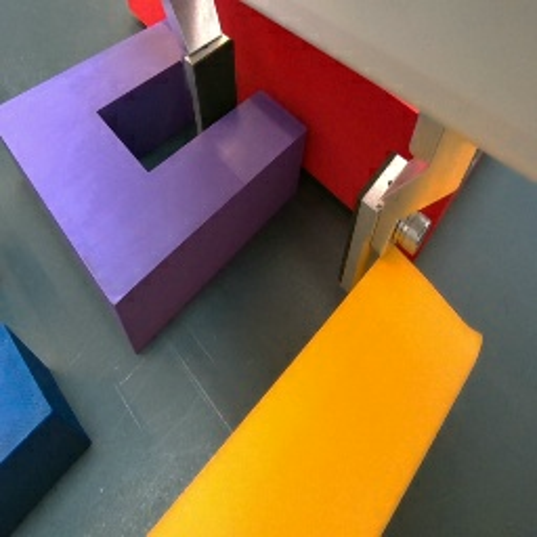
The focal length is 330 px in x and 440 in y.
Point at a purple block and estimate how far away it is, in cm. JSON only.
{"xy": [149, 242], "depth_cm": 11.6}
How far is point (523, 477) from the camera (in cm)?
11.9
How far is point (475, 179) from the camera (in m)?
0.186
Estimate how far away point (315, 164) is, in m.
0.166
